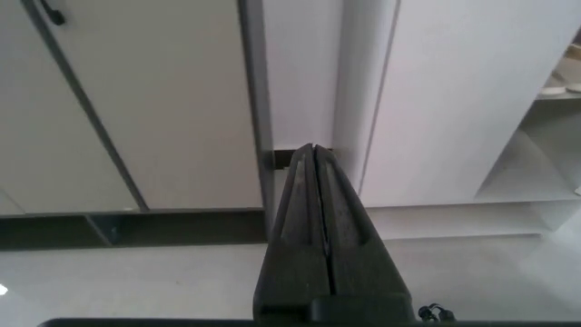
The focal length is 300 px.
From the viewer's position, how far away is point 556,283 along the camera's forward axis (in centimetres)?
66.9

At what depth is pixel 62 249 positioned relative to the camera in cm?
73.8

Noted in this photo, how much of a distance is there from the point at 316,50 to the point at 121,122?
453 mm

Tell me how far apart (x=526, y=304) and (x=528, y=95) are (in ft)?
1.518

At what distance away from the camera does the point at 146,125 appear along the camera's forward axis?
0.493 m

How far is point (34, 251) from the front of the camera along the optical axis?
73.6 cm

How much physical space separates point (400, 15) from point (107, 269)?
79.6cm

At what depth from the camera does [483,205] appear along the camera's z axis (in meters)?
0.748

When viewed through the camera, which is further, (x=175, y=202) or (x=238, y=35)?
(x=175, y=202)

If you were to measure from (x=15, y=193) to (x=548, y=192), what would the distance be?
1.123m

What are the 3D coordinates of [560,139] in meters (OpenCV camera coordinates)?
(0.633, -0.065, 0.683)

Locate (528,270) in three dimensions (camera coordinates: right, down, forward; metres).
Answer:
(0.567, 0.243, 0.692)

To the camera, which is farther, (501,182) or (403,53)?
(501,182)

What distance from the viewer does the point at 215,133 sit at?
1.671ft

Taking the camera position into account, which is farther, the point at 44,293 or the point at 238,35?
the point at 44,293

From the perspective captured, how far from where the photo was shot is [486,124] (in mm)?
515

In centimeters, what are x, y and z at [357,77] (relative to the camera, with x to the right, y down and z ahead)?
(12.3, -16.2, 53.4)

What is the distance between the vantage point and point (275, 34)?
67.5cm

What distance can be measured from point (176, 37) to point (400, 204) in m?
0.539

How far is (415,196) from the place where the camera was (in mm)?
638

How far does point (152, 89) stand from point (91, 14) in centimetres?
11.6
